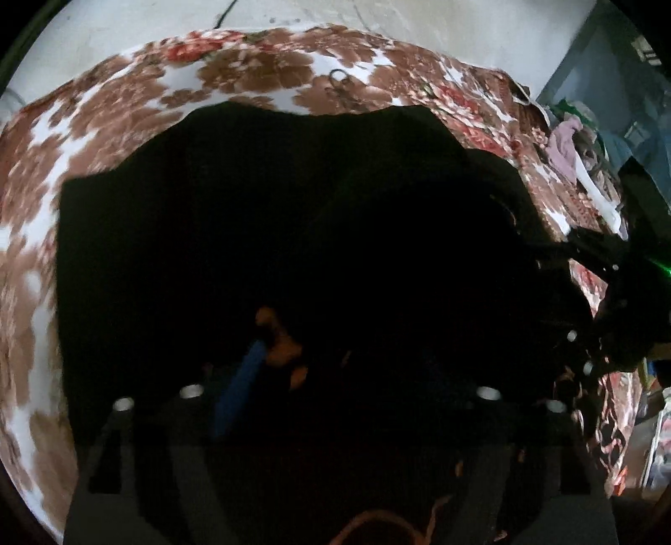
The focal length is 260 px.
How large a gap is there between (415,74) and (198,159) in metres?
0.612

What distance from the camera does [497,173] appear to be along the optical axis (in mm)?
286

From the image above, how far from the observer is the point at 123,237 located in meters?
0.148

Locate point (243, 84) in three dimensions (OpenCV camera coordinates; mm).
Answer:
(-165, -329, 324)

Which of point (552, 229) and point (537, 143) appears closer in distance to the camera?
point (552, 229)

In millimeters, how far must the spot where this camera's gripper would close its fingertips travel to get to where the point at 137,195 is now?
204

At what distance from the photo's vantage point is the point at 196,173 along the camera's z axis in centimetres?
17.2

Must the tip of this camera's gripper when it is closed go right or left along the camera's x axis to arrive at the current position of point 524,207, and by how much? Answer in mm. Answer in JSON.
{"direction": "right", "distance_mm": 254}

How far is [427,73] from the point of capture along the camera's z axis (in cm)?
50.6

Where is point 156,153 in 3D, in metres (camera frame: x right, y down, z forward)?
(-0.169, -0.115, 0.172)

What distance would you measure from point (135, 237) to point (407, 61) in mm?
729

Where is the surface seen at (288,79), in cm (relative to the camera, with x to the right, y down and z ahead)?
(-9.2, -35.3, 35.1)

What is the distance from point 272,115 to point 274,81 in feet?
0.767

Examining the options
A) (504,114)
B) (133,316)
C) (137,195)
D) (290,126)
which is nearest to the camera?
(133,316)

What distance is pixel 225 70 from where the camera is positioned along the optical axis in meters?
0.319

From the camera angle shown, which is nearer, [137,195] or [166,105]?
[137,195]

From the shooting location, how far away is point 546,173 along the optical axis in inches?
21.61

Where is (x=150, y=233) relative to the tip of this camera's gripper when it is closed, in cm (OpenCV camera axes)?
(-14.5, -6.9, 2.5)

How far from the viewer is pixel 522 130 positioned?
0.612 m

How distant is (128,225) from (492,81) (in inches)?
43.69

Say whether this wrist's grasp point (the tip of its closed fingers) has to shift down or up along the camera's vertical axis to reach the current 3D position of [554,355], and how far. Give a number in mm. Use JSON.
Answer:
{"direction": "down", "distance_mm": 27}

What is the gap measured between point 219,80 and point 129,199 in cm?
31.8

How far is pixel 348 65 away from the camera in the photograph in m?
0.383

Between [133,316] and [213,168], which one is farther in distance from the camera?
[213,168]

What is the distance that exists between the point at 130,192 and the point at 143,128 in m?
0.165

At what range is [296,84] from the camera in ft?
1.175

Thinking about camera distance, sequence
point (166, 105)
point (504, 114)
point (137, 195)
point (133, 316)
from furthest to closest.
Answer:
1. point (504, 114)
2. point (166, 105)
3. point (137, 195)
4. point (133, 316)
